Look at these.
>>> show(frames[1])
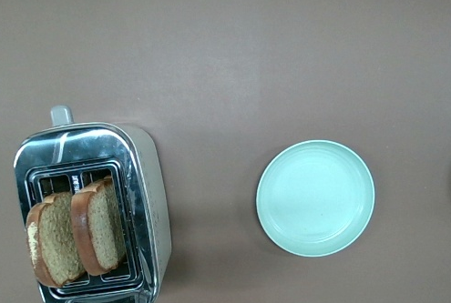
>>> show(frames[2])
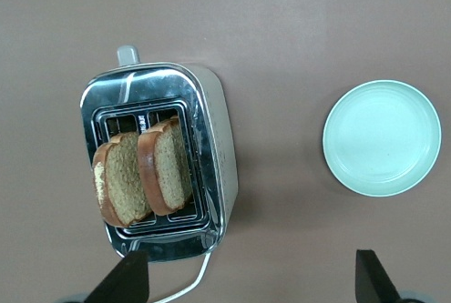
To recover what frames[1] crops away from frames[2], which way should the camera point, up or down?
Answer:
down
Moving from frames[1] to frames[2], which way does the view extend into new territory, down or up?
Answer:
down
